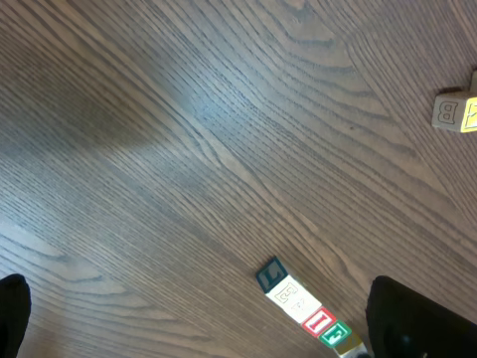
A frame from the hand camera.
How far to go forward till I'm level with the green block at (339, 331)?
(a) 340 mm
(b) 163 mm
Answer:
(b)
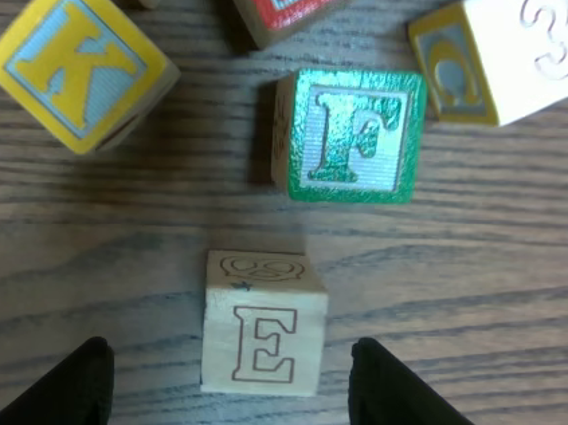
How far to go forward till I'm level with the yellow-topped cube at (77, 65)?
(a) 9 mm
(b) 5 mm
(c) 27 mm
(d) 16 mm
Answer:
(c)
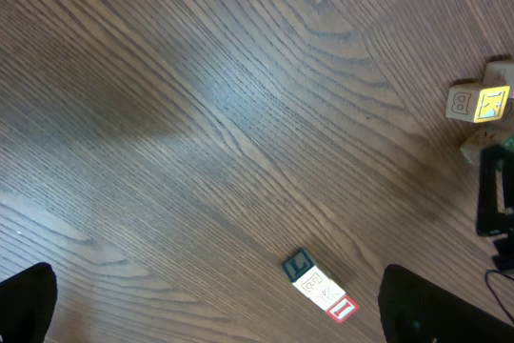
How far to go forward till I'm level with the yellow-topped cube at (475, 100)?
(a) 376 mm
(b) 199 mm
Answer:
(b)
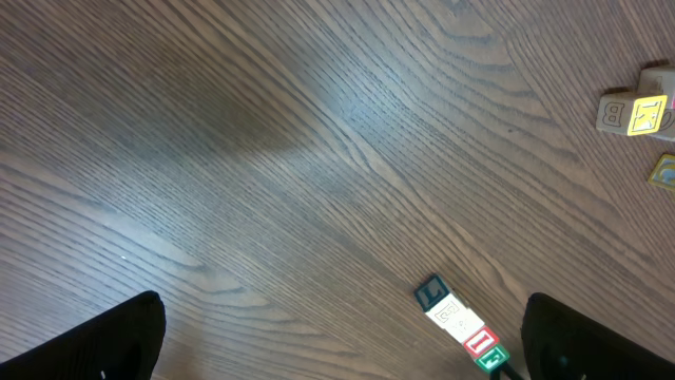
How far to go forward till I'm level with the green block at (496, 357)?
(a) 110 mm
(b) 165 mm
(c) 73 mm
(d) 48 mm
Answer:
(b)
